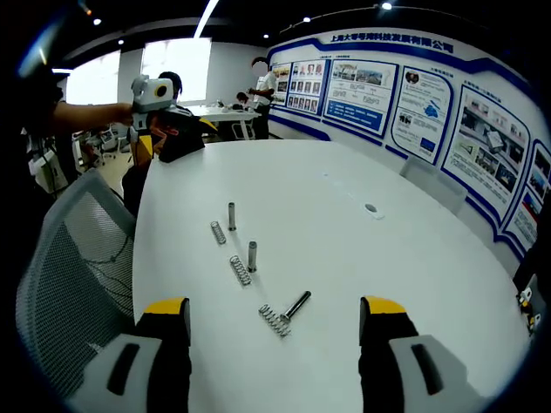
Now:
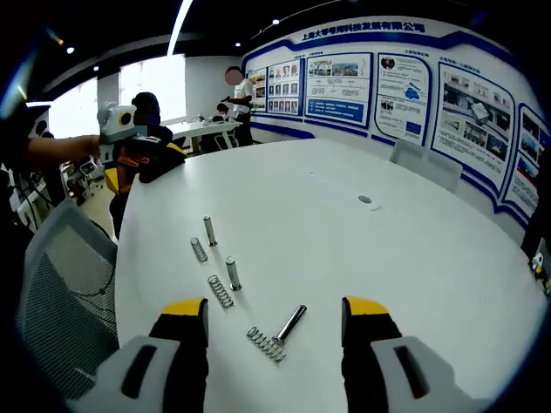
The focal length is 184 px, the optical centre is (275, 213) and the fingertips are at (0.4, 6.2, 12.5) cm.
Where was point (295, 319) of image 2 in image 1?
[301, 302]
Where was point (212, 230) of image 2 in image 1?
[233, 216]
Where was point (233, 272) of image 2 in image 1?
[252, 255]
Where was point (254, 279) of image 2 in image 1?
[268, 263]
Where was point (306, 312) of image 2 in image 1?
[310, 297]
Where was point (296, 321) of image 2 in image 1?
[302, 303]
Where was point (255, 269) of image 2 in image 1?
[270, 255]
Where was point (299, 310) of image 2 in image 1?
[305, 295]
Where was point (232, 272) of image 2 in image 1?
[252, 255]
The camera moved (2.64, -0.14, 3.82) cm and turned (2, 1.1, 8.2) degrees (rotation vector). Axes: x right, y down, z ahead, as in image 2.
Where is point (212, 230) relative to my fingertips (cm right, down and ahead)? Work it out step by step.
Match in image 1: (233, 216)
Lens distortion: too large to triangulate
Estimated depth ~ 29.3 cm
Right of the camera ~ -10.6 cm
Down from the camera ~ 2.8 cm
From the fingertips = (right, down, depth) - fingertips = (-10.6, 2.8, 29.3) - (0.4, 6.2, 12.5) = (-11.0, -3.4, 16.8) cm
Between the fingers? no
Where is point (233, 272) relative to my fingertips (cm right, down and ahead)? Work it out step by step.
Match in image 1: (252, 255)
Lens distortion: too large to triangulate
Estimated depth ~ 21.4 cm
Right of the camera ~ -5.3 cm
Down from the camera ~ 7.2 cm
From the fingertips = (right, down, depth) - fingertips = (-5.3, 7.2, 21.4) - (0.4, 6.2, 12.5) = (-5.7, 1.0, 8.9) cm
Between the fingers? no
